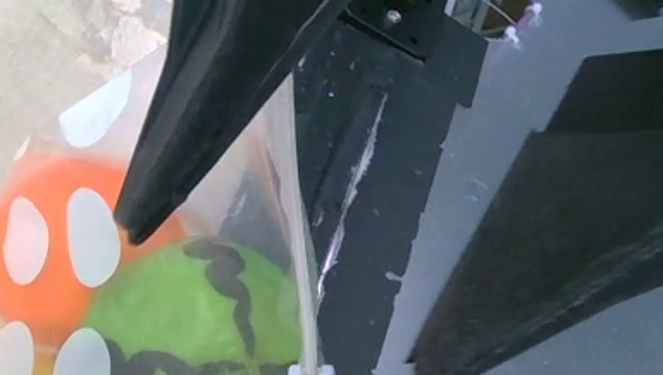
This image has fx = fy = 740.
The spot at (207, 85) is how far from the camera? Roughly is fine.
~11 centimetres
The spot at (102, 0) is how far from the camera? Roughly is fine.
~45 centimetres
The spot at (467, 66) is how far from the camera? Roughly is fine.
~54 centimetres
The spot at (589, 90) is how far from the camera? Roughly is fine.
~14 centimetres
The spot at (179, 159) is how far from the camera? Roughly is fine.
~11 centimetres
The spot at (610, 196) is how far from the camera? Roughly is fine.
~12 centimetres
